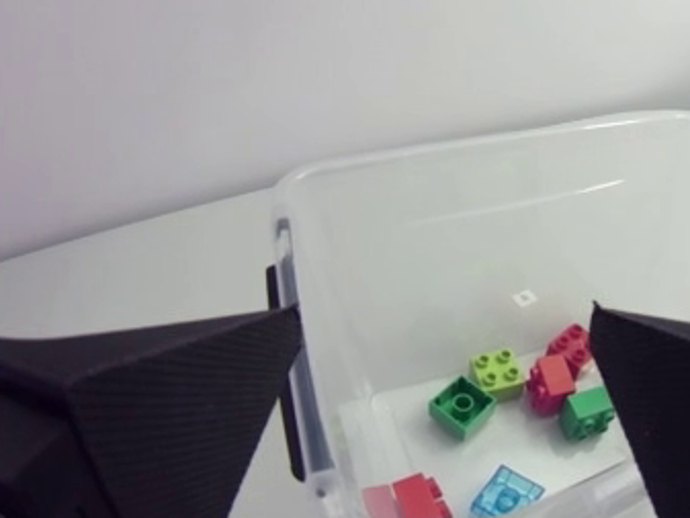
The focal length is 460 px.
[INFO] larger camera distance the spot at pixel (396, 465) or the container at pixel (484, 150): the spot at pixel (396, 465)
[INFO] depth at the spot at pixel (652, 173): 25.3 cm
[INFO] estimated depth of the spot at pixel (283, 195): 21.4 cm
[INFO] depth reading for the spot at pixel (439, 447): 29.0 cm
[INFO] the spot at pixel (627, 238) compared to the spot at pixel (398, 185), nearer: the spot at pixel (398, 185)
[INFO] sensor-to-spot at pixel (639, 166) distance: 25.0 cm
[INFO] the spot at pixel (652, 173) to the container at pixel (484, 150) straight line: 13.0 cm
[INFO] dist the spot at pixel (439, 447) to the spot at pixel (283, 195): 19.5 cm
